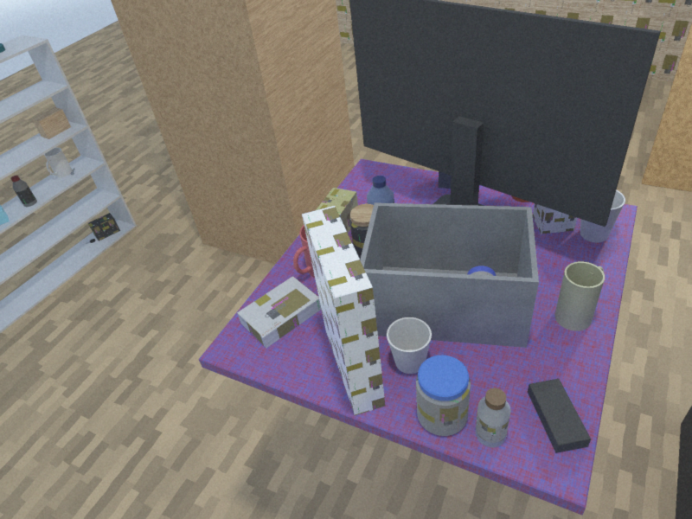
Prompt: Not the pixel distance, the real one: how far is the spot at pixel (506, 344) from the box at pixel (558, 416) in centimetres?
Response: 17.1

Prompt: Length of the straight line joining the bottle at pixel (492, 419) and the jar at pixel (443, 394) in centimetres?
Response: 8.3

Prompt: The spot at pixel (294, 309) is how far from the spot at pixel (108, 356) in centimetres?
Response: 135.0

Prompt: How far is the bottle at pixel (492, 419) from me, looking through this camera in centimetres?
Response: 80.2

